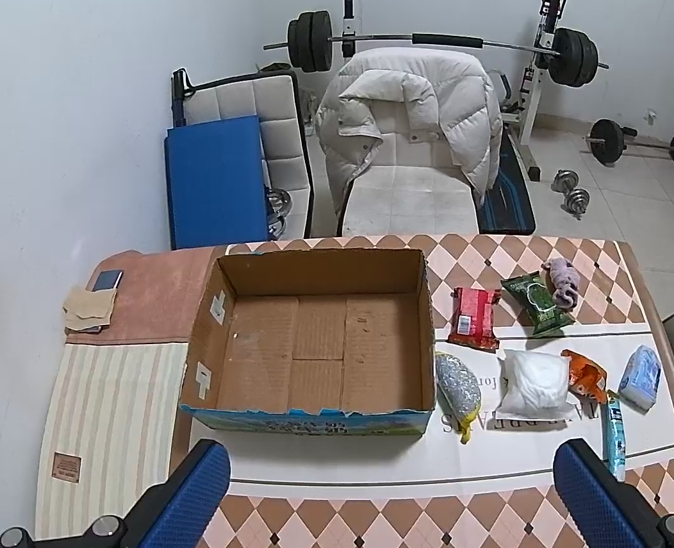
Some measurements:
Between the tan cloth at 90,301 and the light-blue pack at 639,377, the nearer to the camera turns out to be the light-blue pack.
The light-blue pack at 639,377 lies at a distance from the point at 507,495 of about 29.3 centimetres.
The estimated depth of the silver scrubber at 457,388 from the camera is 51.8 centimetres.
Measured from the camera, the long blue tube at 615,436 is 44.2 centimetres away.
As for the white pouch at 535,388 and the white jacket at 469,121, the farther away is the white jacket.
